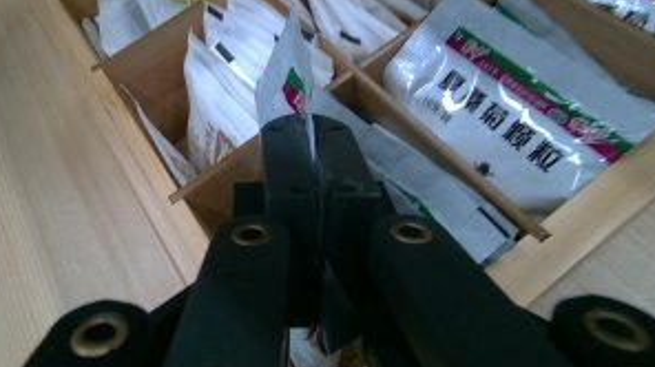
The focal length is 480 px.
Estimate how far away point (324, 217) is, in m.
0.076
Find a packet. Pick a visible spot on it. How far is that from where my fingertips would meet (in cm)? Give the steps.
Where the fingertips would meet: pixel (300, 147), depth ≈ 11.2 cm
Packet: pixel (538, 122), depth ≈ 13.2 cm
Forward = object depth - fingertip depth = 13.2 - 11.2 = 2.0 cm
Right of the fingertips ≈ 6.7 cm
Down from the fingertips ≈ -0.6 cm
Straight-line distance = √(forward² + right² + down²) = √(2.0² + 6.7² + (-0.6)²) = 7.0 cm
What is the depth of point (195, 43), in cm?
18.1
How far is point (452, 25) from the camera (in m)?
0.154
